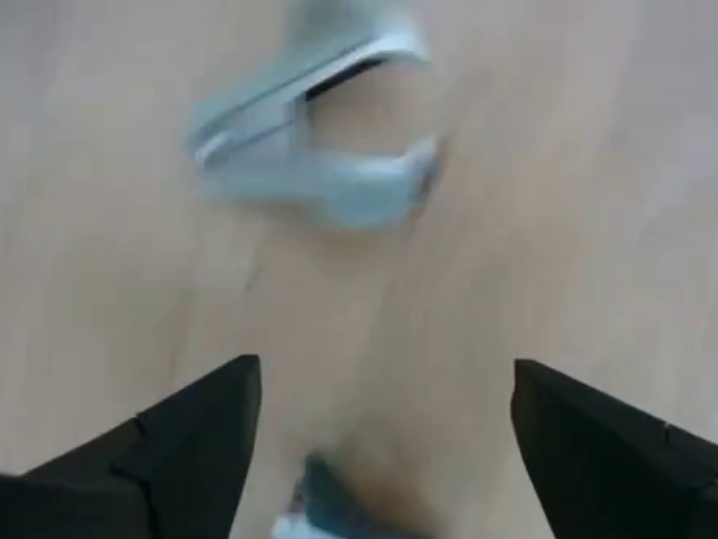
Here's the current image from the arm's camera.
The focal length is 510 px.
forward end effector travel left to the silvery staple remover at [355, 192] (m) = 0.036
